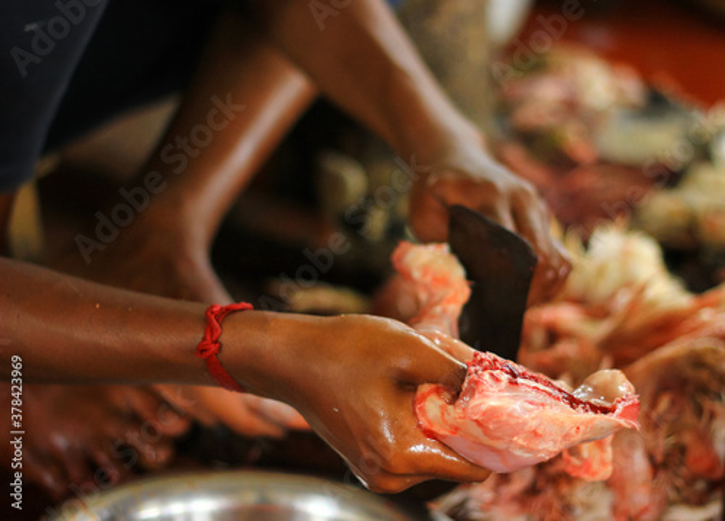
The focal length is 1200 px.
The picture puts the red string bracelet at a depth of 32.1 inches.
In camera coordinates, the knife blade at column 492, row 280 has a depth of 36.2 inches.
